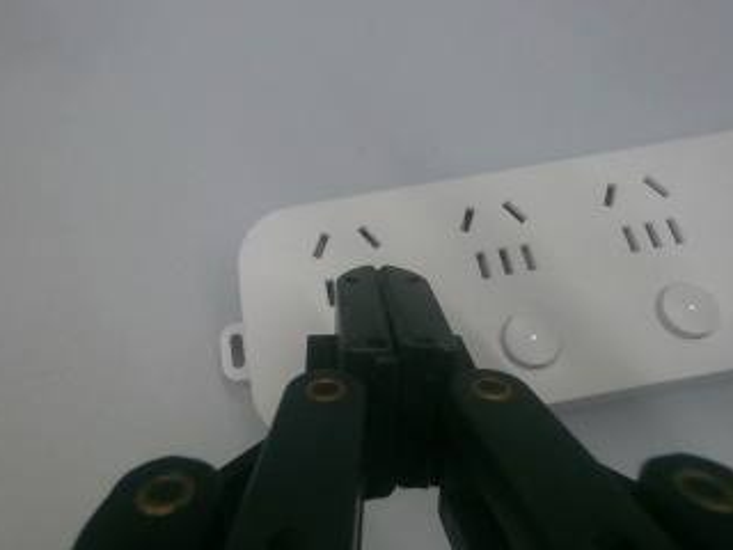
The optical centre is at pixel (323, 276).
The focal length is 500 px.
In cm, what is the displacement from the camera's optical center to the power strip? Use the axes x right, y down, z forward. (7.7, -0.3, 13.2)
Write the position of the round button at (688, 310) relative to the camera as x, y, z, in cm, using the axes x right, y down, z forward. (9.3, 0.9, 12.5)
